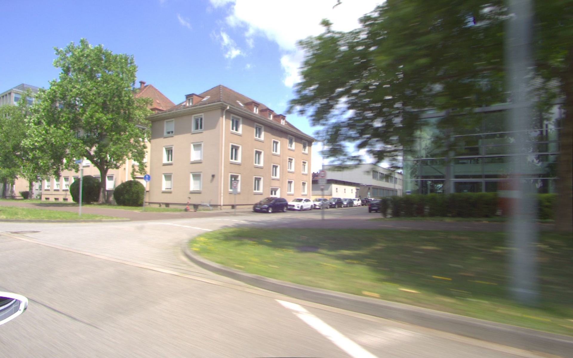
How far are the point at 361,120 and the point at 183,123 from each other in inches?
1085

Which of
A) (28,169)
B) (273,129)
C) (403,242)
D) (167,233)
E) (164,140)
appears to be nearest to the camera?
(403,242)

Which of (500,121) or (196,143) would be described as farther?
(500,121)

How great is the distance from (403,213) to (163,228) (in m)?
13.9

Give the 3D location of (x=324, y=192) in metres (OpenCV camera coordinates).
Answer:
(6.88, 1.45, 53.88)

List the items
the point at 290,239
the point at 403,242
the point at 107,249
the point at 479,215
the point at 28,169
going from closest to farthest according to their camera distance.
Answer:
the point at 107,249 → the point at 403,242 → the point at 290,239 → the point at 479,215 → the point at 28,169

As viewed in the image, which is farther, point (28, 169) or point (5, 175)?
point (5, 175)

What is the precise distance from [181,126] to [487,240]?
30298 mm

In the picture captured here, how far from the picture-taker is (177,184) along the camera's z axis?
32.0 metres

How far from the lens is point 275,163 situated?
37.3 meters

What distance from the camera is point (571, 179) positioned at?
27.5 feet

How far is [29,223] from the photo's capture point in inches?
575

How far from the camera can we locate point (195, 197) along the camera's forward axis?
30.5 m

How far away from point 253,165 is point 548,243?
91.9ft

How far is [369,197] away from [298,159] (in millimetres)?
39345

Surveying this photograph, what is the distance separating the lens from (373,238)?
361 inches

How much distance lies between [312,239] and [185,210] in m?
18.7

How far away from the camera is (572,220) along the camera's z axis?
8.33m

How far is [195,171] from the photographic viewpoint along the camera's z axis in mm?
30594

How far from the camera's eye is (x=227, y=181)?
1170 inches

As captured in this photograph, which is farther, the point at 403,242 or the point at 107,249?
the point at 403,242

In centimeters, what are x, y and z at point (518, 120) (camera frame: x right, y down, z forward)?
(286, -77, 362)

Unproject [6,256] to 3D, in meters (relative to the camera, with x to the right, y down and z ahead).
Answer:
(-6.41, 1.59, 6.70)
